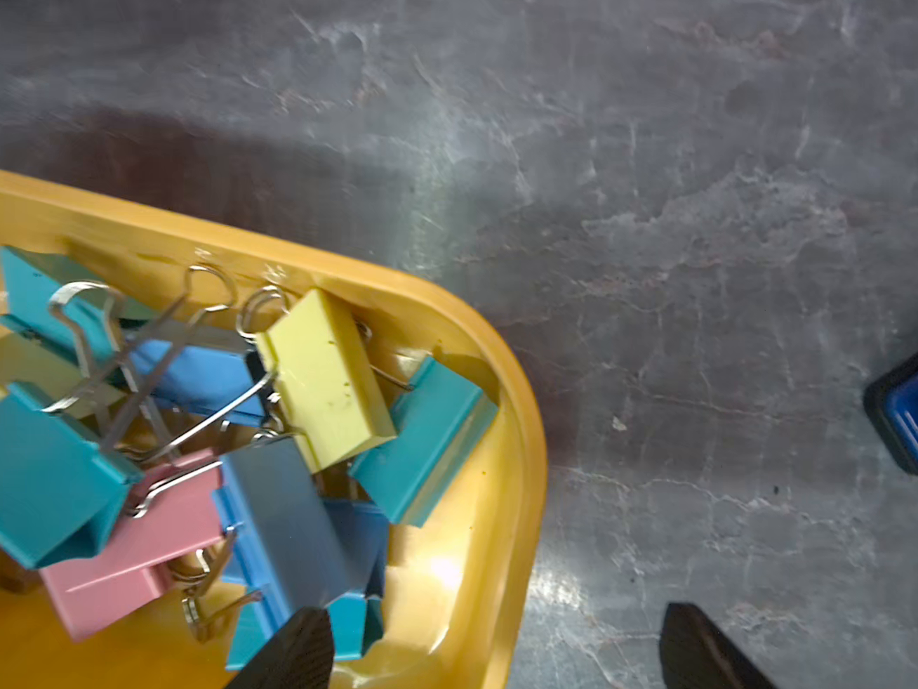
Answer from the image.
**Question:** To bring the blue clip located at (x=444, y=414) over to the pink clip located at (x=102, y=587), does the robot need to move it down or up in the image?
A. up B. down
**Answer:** B. down

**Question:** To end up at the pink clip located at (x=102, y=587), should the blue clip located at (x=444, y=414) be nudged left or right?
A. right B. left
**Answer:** B. left

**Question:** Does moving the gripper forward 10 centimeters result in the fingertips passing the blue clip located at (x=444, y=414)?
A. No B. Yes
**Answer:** B. Yes

